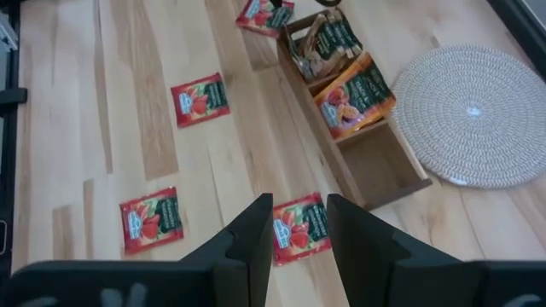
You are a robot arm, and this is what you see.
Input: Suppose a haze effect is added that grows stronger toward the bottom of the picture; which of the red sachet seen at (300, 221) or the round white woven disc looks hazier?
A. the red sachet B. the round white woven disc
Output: A
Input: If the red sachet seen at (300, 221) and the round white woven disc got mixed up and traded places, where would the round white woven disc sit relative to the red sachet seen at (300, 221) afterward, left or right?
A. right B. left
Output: B
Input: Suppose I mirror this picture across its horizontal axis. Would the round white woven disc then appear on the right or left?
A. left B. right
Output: B
